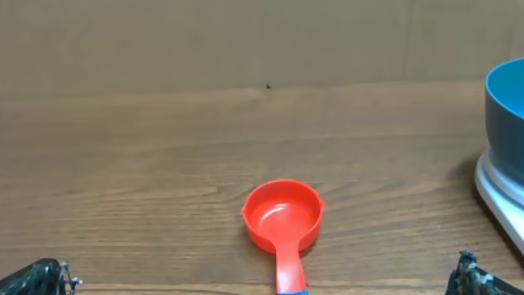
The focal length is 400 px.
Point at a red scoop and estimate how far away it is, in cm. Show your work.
Pixel: (282, 207)
Opposite edges: (248, 227), (312, 242)
Apparent size = √((312 − 248)² + (242 − 227)²) = 66 px
Actual size ≈ 5.3 cm
Distance = focal length × actual size / apparent size = 400 × 5.3 / 66 = 32.1 cm
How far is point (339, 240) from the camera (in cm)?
32.9
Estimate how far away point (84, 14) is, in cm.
57.6
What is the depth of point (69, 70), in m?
0.621
